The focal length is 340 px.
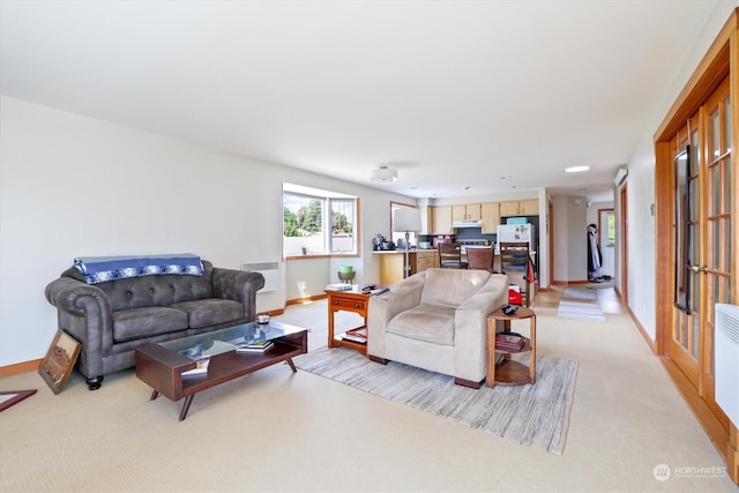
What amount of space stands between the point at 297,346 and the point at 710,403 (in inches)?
107

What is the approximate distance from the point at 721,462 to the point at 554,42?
2303mm

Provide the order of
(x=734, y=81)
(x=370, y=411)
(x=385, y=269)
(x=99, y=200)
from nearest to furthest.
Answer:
(x=734, y=81) → (x=370, y=411) → (x=99, y=200) → (x=385, y=269)

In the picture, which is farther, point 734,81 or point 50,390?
point 50,390

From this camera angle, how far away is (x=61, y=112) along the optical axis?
308 centimetres

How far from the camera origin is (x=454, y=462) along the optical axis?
1.63 m

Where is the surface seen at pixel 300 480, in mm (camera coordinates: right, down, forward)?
(-303, 1034, 1510)

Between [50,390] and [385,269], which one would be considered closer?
[50,390]

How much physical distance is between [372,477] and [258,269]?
362cm

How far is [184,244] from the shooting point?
155 inches

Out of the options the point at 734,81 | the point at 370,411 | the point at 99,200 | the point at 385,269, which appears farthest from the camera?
the point at 385,269

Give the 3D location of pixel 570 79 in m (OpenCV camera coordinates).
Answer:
(1.45, -1.21, 2.47)

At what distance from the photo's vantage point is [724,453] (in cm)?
163

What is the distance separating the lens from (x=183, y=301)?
3.46m

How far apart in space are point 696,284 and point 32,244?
5.13m

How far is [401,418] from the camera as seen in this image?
2.04 meters

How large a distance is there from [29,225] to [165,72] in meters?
1.88

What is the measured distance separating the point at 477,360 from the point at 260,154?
360 cm

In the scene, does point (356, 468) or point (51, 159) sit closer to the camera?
point (356, 468)

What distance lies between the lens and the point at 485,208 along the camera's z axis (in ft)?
26.5

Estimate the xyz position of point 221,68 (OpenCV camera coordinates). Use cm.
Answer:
(-100, -120, 231)

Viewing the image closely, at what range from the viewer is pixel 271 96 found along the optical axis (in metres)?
2.73

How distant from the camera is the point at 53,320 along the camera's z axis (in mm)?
3059
